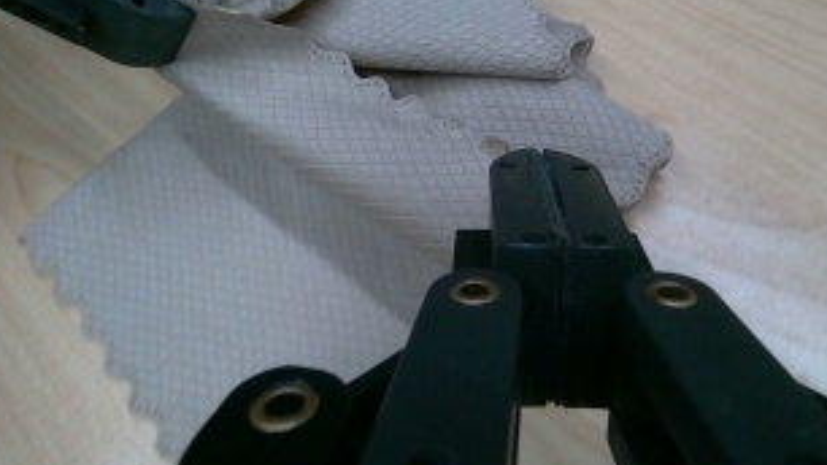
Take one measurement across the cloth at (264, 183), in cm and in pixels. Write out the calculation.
Real size: about 15.0 cm
Edges: (75, 302), (541, 12)
Apparent size = sqrt((541 - 75)^2 + (302 - 12)^2) = 549 px
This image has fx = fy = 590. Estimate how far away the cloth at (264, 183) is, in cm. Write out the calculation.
Depth = focal length * real size / apparent size = 590 * 15.0 / 549 = 16.1 cm
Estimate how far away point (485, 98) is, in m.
0.15
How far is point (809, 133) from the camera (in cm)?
16.1
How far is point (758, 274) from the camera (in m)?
0.14
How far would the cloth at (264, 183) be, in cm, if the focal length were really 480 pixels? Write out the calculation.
Depth = focal length * real size / apparent size = 480 * 15.0 / 549 = 13.1 cm
